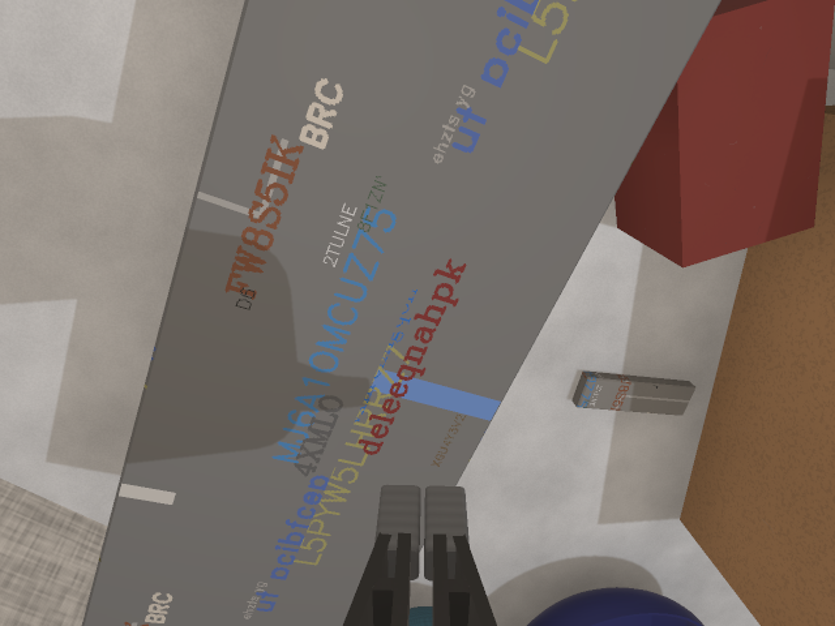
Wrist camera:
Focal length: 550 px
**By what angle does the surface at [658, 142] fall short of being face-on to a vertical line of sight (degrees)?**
90

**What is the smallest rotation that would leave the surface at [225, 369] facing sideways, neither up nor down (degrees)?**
90

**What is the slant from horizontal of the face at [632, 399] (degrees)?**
0

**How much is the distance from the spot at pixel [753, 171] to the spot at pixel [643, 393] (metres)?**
0.123

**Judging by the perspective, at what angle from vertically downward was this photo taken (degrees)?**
28

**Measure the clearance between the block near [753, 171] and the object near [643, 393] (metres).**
0.071

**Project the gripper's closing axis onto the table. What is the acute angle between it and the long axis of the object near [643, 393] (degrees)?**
11

